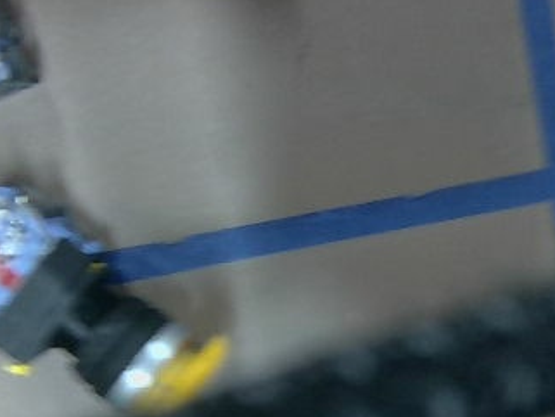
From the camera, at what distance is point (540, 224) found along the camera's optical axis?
24.0 cm

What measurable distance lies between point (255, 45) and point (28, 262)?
87 millimetres

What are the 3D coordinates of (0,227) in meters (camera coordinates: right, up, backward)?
(-0.070, -0.005, -0.211)

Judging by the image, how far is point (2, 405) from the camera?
243 millimetres

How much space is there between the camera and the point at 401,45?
236 millimetres

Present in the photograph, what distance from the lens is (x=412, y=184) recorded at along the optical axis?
0.24m

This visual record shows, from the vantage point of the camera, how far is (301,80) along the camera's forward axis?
0.24m

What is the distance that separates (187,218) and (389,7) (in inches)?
3.33

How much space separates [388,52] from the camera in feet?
0.78

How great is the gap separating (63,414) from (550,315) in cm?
15.2

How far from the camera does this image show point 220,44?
0.774ft

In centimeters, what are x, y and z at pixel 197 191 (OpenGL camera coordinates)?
(-2.3, 0.5, -23.9)

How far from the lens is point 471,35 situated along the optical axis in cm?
23.6

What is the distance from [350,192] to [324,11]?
0.171 ft

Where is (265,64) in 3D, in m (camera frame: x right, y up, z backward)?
(-0.003, 0.041, -0.236)

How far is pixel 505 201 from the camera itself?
23.9 cm

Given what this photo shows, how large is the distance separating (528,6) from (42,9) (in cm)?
13.8

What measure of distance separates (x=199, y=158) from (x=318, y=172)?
0.114ft
